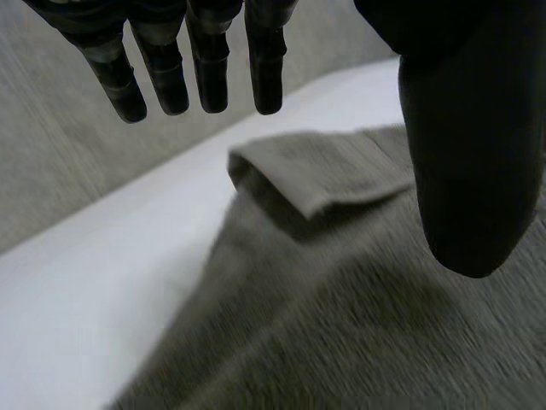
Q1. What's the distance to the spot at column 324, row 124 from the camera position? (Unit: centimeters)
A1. around 47.1 centimetres

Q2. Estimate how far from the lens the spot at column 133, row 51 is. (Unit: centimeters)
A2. around 56.8 centimetres

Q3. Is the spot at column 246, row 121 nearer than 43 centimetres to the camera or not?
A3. no

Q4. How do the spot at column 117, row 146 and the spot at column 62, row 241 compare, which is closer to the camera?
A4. the spot at column 62, row 241

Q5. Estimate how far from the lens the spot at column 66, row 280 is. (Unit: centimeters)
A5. around 31.6 centimetres

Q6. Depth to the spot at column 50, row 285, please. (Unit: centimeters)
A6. around 32.0 centimetres

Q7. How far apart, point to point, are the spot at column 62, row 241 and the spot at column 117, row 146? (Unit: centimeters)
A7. around 20.5 centimetres

